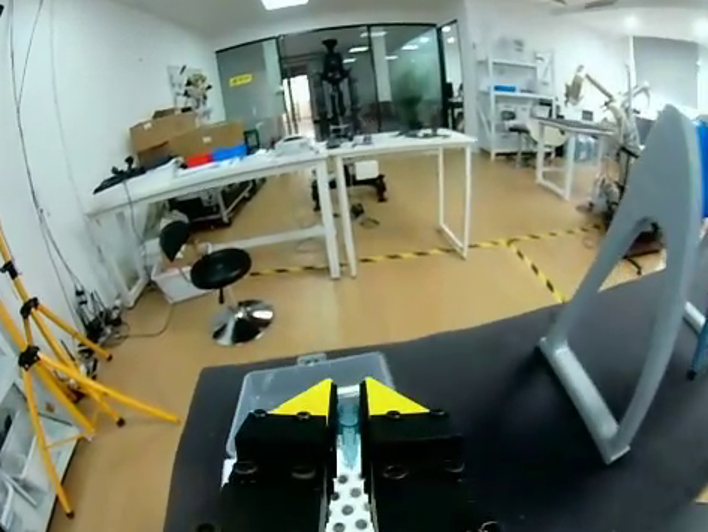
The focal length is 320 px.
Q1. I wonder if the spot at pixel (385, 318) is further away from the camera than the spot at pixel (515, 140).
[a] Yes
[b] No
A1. [b] No

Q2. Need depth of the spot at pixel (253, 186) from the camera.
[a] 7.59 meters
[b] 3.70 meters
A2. [b] 3.70 meters

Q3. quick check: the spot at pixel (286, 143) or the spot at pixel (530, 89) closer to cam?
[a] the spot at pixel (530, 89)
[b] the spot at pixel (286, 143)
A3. [b] the spot at pixel (286, 143)

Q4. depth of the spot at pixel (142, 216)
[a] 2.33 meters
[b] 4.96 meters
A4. [a] 2.33 meters

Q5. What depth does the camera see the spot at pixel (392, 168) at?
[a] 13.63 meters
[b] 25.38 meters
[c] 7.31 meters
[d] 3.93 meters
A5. [d] 3.93 meters

